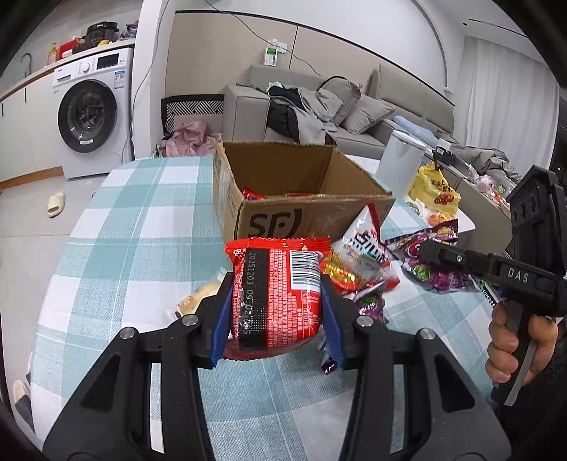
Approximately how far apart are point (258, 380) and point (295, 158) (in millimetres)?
386

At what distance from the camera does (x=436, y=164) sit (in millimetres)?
938

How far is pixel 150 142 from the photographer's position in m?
1.465

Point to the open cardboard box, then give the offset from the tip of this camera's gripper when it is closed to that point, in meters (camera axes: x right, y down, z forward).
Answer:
[312,216], offset (0.044, -0.043, 0.143)

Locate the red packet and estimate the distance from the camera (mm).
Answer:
[274, 294], 106 mm

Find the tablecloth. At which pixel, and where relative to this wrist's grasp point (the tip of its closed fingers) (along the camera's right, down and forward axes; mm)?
[134,227], offset (-261, -27, 208)

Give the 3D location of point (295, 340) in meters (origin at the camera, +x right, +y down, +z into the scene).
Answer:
(0.008, 0.056, 0.093)

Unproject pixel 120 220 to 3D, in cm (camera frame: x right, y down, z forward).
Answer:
(-30.3, -0.5, 34.3)

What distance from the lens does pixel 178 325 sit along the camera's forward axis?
7.0 centimetres

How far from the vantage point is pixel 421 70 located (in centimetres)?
210.0

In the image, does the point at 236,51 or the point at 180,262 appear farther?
the point at 236,51

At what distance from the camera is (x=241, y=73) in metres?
1.728

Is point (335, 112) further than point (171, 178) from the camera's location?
Yes

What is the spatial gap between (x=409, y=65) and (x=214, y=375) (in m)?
3.524

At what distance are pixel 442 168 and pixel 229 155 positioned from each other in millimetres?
1119

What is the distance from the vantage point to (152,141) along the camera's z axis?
1513 mm

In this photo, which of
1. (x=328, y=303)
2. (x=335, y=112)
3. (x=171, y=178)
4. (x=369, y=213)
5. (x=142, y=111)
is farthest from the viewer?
(x=335, y=112)

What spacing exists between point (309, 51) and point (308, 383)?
8.091ft

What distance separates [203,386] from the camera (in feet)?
0.576

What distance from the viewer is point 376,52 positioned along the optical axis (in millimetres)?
1830
